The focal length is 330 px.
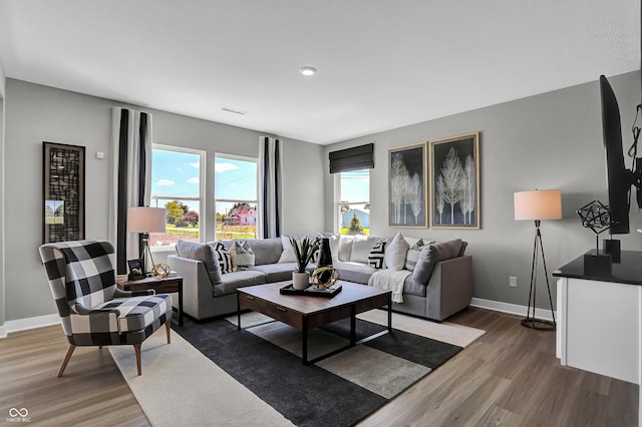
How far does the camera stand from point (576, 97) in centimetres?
356

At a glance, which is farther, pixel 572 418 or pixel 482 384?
pixel 482 384

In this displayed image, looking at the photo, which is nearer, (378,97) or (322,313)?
(322,313)

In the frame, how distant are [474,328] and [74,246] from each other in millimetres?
3832

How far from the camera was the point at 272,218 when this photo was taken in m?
5.58

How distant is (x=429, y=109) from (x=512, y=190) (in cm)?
146

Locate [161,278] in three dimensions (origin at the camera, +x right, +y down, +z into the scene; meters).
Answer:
(-1.67, 0.68, 3.44)

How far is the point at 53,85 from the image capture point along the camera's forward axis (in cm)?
361

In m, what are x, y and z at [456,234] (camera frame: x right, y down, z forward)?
(1.88, 0.28, 4.56)

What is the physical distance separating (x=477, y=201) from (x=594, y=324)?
10.7 feet

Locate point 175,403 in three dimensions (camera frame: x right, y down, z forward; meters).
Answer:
(-0.91, 1.19, 2.05)

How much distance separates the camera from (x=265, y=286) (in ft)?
11.6

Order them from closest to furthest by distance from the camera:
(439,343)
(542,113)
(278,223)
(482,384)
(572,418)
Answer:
1. (572,418)
2. (482,384)
3. (439,343)
4. (542,113)
5. (278,223)

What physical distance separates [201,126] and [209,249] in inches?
83.2

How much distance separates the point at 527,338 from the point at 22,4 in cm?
487

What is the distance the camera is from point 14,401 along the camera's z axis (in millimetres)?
2090

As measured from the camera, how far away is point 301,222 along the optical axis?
6.13 meters

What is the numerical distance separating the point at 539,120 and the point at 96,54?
182 inches

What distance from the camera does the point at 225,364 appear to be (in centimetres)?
259

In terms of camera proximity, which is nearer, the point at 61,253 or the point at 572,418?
the point at 572,418

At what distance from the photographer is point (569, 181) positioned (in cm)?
362

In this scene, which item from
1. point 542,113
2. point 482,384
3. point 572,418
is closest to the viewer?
point 572,418

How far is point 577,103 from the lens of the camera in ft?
11.7
